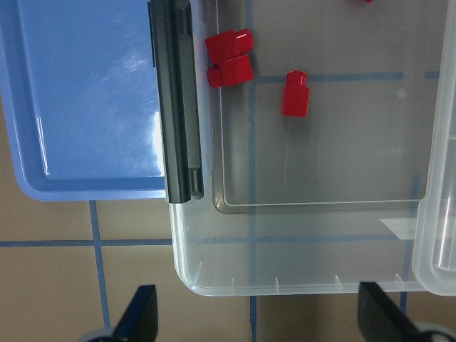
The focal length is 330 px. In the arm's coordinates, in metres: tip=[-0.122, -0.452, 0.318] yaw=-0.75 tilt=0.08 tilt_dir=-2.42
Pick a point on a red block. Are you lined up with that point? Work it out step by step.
Red block: at (295, 101)
Spot straight below the gripper: (241, 169)
Gap right in the picture ≈ 0.068 m
Gap up in the picture ≈ 0.094 m
Picture right, in the arm's axes = (cos(yaw), sin(yaw)) = (cos(-0.75), sin(-0.75)) = (0.732, -0.682)
Picture up, in the arm's axes = (-sin(yaw), cos(yaw)) = (0.682, 0.732)
Move = gap right · picture right + gap up · picture up = 0.068 · (0.732, -0.682) + 0.094 · (0.682, 0.732) = (0.114, 0.022) m
Target = tip + move = (-0.122, -0.452) + (0.114, 0.022) = (-0.008, -0.430) m
Length of the move = √(0.114² + 0.022²) = 0.116 m
Lined up (within 0.02 m)? 0.116 ≥ 0.02, so no
